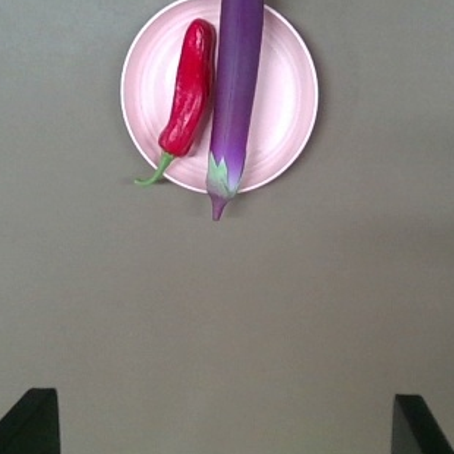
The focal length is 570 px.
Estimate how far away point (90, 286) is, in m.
0.656
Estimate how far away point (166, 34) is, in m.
0.565
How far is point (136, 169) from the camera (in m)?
0.616
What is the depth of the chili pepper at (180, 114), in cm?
56.7
